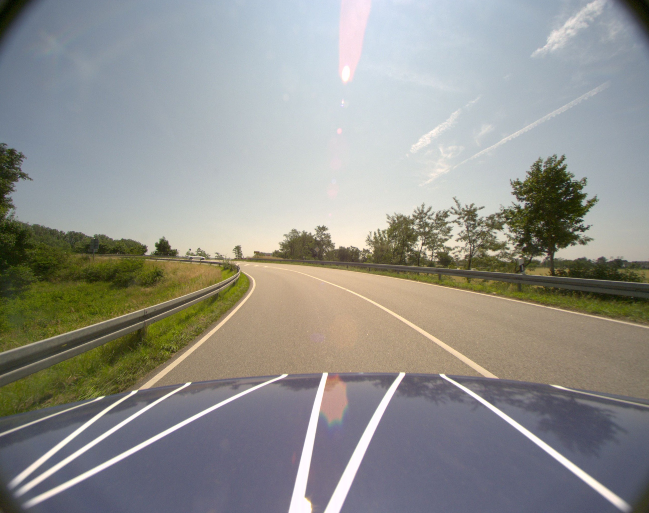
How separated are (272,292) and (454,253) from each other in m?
14.5

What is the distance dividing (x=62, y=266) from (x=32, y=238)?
1008 inches

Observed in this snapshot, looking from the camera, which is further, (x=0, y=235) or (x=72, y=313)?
(x=0, y=235)

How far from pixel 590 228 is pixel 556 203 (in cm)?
226

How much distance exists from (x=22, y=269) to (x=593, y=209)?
45.7 metres

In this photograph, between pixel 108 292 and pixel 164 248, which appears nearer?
pixel 108 292

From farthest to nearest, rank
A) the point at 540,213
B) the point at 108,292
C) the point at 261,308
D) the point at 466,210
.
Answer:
the point at 108,292
the point at 466,210
the point at 540,213
the point at 261,308

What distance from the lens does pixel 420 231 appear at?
18.3 meters

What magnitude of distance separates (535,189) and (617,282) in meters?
4.41

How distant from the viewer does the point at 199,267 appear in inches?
1188

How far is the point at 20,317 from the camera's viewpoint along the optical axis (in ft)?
60.9

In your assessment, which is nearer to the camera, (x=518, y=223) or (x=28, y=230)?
(x=518, y=223)

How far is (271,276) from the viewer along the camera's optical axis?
1835 centimetres

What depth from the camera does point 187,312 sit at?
5400mm

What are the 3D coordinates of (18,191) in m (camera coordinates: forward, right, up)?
(23.01, -30.98, 6.76)

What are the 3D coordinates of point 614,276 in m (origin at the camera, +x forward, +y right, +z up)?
(8.29, 10.50, -0.62)

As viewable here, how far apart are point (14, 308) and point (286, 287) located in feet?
92.1

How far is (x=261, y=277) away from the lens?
18.1m

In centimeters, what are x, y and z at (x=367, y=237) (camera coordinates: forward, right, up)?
(2727, 495, 255)

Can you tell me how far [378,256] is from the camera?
3043cm

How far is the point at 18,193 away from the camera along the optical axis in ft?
75.7

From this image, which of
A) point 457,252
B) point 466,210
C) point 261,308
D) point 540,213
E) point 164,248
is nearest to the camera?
point 261,308

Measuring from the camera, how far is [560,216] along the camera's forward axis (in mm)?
9582
